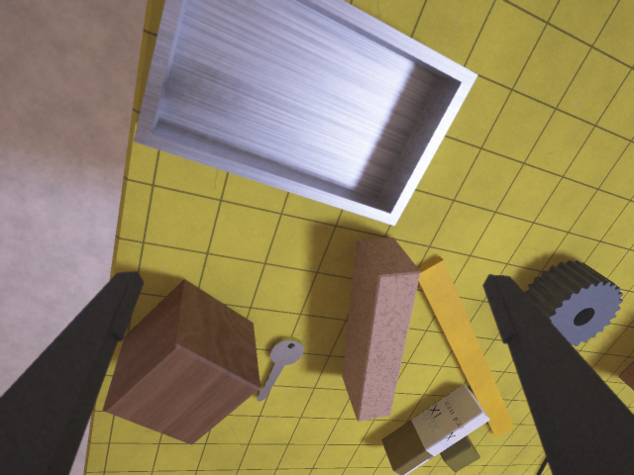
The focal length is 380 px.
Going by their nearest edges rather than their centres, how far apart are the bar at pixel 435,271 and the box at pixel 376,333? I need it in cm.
roughly 1.6cm
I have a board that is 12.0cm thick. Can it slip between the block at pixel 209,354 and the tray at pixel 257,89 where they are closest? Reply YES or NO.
NO
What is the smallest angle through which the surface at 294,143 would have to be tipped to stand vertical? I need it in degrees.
roughly 90°
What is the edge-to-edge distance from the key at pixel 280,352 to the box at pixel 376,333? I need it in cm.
roughly 2.6cm
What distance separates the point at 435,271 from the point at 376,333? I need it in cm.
roughly 5.4cm
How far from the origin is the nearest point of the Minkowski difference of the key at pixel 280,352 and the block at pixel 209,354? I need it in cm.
roughly 2.0cm
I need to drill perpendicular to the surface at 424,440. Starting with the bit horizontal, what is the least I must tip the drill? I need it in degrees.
roughly 0°
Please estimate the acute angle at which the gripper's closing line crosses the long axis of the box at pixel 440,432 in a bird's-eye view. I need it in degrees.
roughly 39°
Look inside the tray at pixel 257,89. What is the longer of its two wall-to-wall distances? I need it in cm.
roughly 10.1cm
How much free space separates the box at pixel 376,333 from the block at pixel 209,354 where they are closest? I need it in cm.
roughly 5.4cm
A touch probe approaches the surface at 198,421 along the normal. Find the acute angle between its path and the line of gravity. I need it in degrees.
roughly 0°
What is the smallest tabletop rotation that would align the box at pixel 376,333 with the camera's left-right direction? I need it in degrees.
roughly 87°
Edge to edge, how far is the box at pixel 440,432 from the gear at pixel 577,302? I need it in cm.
roughly 6.4cm
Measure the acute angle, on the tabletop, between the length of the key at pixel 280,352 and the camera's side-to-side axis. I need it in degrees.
roughly 54°
